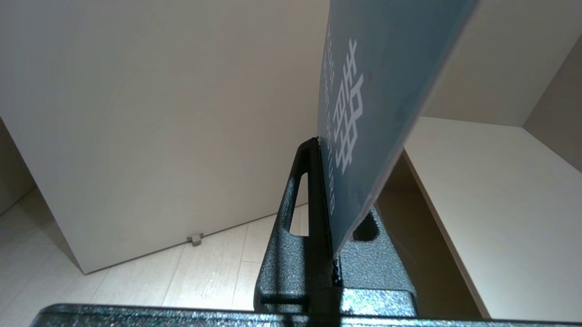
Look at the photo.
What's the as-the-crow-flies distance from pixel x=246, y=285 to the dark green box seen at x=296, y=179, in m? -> There isn't a dark green box in this view.
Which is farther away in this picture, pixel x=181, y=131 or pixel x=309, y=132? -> Pixel x=309, y=132.
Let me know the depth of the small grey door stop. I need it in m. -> About 0.949 m.
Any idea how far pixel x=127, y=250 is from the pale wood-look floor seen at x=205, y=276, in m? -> About 0.244 m.
